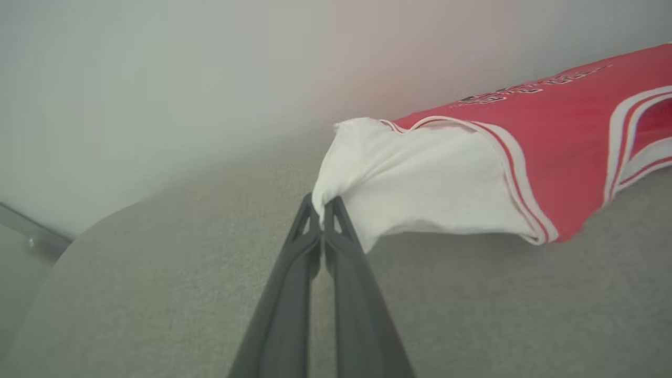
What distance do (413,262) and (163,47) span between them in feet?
1.32

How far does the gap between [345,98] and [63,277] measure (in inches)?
17.22

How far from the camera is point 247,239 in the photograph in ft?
0.78

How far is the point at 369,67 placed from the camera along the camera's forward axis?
40.2 cm

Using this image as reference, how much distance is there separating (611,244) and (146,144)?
58.5cm

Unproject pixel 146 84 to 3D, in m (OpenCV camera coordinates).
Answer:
(-0.274, -0.141, 0.362)

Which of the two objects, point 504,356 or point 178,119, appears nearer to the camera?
point 504,356

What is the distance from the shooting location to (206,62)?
35.7 centimetres

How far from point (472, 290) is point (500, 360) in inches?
1.61

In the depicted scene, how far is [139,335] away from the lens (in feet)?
0.64

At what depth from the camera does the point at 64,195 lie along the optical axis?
470 mm

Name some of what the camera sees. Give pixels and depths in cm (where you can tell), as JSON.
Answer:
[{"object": "pale wall", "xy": [157, 79], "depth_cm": 36.0}, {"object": "garment", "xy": [556, 151]}, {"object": "white sleeve", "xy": [419, 184]}]

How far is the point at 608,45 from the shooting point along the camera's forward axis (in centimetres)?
43.9

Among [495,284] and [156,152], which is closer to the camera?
[495,284]

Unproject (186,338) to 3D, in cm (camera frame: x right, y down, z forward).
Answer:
(-11.1, 11.7, 18.6)

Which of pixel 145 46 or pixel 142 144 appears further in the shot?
pixel 142 144

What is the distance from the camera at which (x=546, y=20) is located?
15.44 inches

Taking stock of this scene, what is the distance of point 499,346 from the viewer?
145mm
